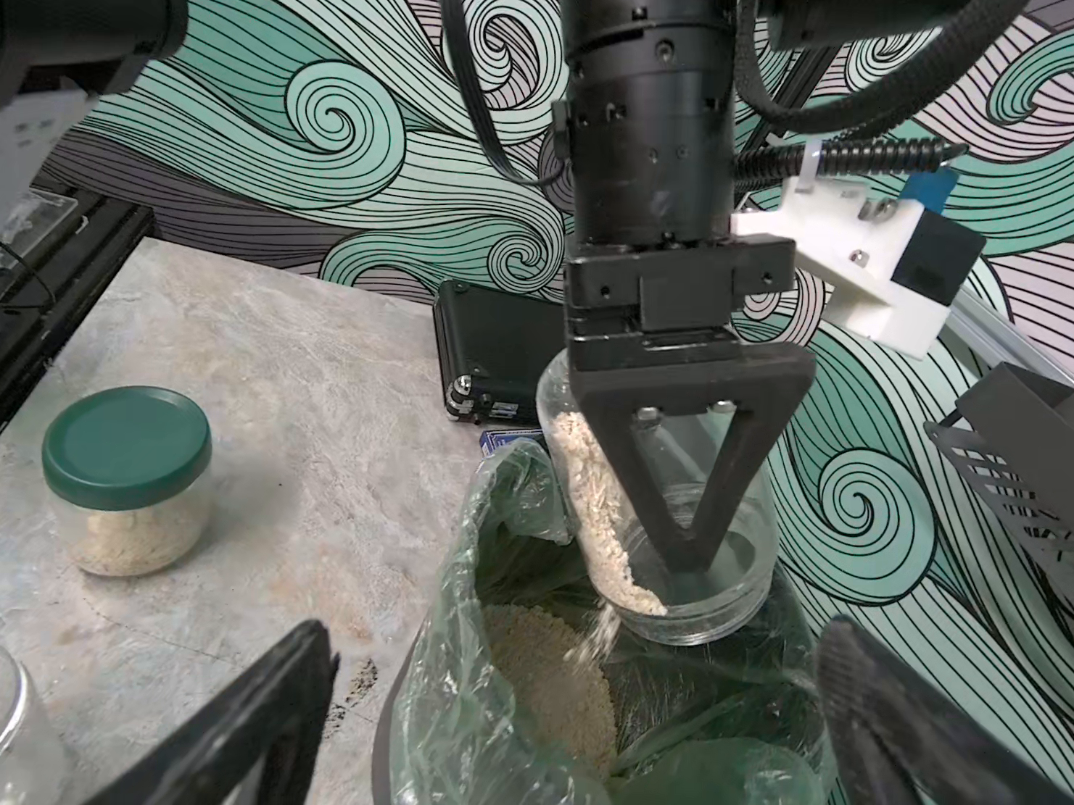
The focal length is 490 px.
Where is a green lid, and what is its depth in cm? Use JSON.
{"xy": [127, 444], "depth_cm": 31.1}
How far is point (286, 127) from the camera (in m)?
0.584
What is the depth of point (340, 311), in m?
0.645
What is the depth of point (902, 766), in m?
0.074
